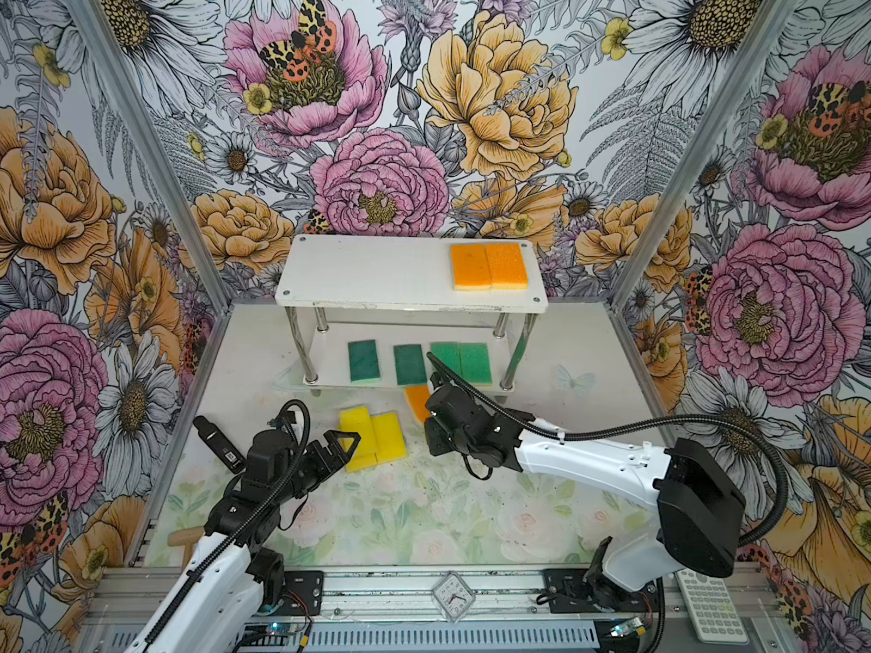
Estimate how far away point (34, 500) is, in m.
0.632
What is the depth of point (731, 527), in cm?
44.8
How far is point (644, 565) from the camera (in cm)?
56.7
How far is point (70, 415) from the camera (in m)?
0.705
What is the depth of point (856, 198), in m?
0.622
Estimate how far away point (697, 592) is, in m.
0.741
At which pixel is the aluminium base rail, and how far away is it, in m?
(366, 611), 0.744 m
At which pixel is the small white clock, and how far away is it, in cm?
(451, 595), 73.5 cm
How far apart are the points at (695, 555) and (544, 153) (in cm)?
83.1
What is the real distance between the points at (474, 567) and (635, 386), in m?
0.619
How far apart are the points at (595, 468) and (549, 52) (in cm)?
77.9
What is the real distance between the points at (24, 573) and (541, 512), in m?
0.881
